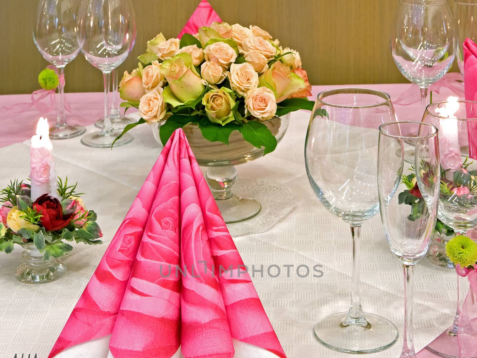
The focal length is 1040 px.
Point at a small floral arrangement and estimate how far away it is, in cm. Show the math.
Location: (216, 83)
Endpoints: (119, 85), (308, 82)
Span in the image = sqrt((308 - 119)^2 + (85 - 82)^2) = 189 px
Actual span ≈ 19.5 cm
Distance from the camera = focal length * actual span / span in the image = 1040 * 19.5 / 189 = 107.3 cm
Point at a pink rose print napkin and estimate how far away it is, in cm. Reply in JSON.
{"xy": [169, 329], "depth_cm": 74.9}
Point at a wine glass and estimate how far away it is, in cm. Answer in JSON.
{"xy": [407, 244], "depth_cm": 76.3}
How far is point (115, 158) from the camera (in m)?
1.344
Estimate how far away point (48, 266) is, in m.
1.007
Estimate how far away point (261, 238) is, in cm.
109.6
